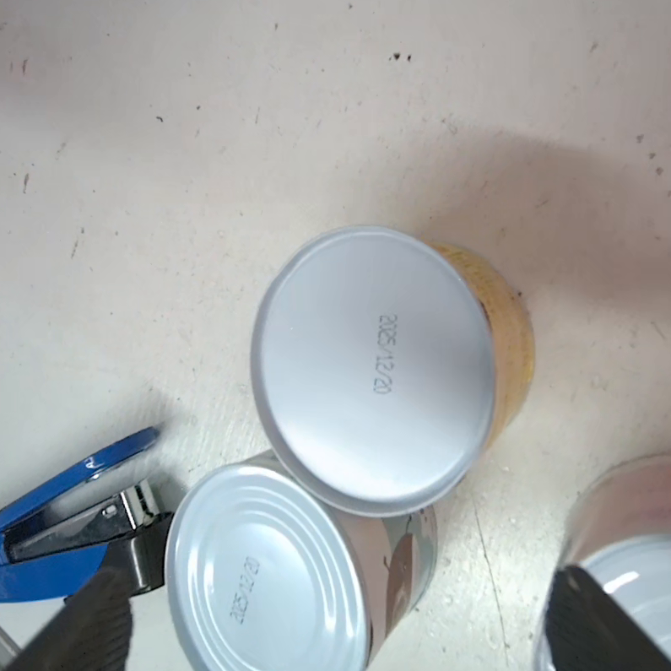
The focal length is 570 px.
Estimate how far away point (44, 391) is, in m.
0.32
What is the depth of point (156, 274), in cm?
27.8
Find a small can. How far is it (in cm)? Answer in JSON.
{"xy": [294, 581], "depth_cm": 16.9}
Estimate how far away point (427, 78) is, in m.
0.21
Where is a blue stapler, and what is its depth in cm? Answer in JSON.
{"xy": [35, 554], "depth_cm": 28.1}
